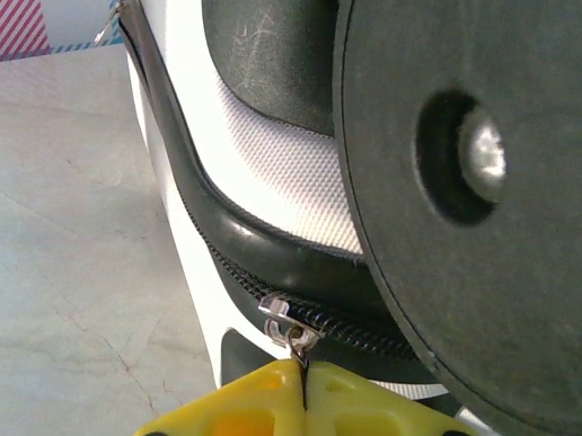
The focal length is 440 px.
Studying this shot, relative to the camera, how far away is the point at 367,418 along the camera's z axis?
0.070 m

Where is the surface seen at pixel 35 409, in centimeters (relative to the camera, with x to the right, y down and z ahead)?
(-11.2, 8.4, 19.5)

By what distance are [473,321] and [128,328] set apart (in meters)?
0.214

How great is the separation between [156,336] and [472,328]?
205 mm

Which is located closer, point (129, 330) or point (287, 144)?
point (287, 144)

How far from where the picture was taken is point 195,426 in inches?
2.59

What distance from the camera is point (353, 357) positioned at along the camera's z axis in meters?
0.098

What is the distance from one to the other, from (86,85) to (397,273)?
1.579 feet

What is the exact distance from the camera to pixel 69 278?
10.06 inches

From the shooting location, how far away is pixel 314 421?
0.066m

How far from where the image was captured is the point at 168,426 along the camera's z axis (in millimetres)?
66

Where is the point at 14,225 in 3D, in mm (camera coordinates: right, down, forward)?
(-177, 5, 285)

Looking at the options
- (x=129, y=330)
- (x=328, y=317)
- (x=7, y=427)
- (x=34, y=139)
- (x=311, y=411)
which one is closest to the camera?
(x=311, y=411)

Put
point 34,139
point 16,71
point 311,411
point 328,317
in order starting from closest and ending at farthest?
point 311,411, point 328,317, point 34,139, point 16,71

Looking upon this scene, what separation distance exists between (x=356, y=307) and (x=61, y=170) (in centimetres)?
31.2

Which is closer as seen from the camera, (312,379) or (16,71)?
(312,379)

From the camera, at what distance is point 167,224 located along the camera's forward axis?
0.301m

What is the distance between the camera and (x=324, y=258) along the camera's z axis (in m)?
0.091

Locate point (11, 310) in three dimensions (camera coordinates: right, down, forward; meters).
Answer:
(-0.147, 0.049, 0.234)

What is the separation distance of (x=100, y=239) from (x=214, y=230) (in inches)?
8.14

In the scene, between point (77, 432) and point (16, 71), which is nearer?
point (77, 432)

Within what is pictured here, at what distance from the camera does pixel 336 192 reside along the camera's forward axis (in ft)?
0.301

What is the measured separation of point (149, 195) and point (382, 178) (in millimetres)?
286
